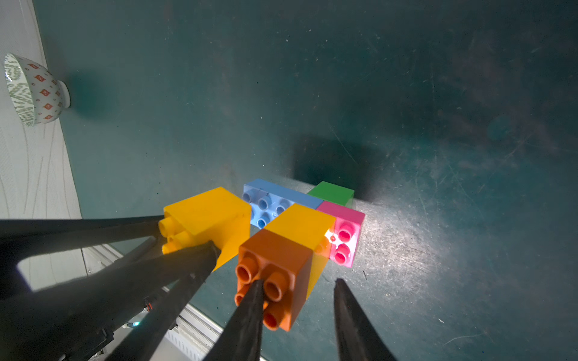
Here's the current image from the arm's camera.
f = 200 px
How far is pixel (371, 200) from me, looking through this camera in centimetres?
=> 18.1 centimeters
Which is nearer to us in this shot, pixel (465, 257) or pixel (98, 205)?
=> pixel (465, 257)
Find the distance between pixel (435, 197) and the camera. [centimetres]
=> 15.8 centimeters
At what distance from the camera does pixel (525, 138) appear in centimetres?
=> 12.9 centimeters
How far apart are pixel (435, 197) and pixel (98, 205) in real space, point to point in centimetres?
=> 64.3 centimeters
Which one is more in the foreground, pixel (209, 131) or pixel (191, 262)?
=> pixel (191, 262)
